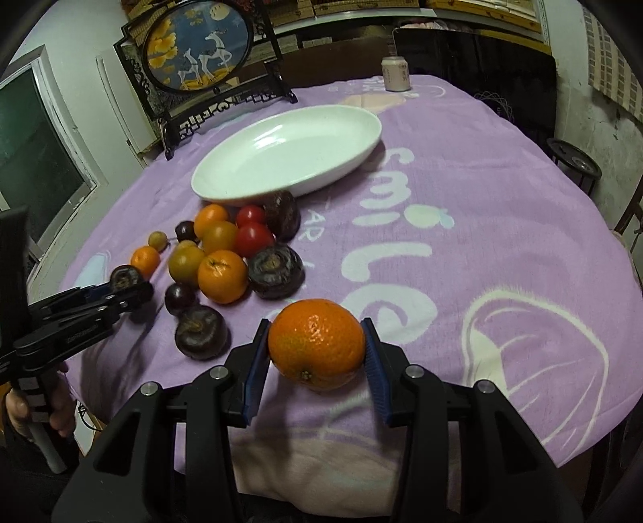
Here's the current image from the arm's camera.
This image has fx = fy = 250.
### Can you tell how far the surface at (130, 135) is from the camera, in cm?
106cm

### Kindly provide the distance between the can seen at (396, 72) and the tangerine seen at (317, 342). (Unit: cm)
61cm

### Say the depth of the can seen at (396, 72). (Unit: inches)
17in

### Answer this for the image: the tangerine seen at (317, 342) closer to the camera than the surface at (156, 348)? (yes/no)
yes

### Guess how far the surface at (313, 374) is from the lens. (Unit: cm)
9cm

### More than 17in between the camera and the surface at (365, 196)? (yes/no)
no

